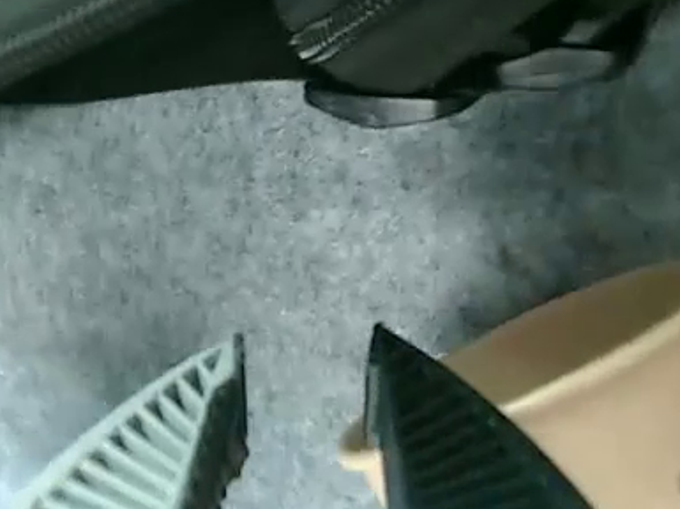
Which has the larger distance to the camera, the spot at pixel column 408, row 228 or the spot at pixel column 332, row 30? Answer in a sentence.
It would be the spot at pixel column 408, row 228.
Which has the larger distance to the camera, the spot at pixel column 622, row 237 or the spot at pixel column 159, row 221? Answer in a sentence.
It would be the spot at pixel column 159, row 221.
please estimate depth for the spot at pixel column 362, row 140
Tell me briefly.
Roughly 190mm from the viewpoint.
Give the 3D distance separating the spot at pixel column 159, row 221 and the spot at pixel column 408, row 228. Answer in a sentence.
I'd say 69mm.
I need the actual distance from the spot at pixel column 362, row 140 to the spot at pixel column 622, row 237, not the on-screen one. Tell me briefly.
Roughly 63mm.
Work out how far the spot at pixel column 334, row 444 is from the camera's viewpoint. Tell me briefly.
203mm or so.
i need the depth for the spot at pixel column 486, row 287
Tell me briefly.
Approximately 184mm.
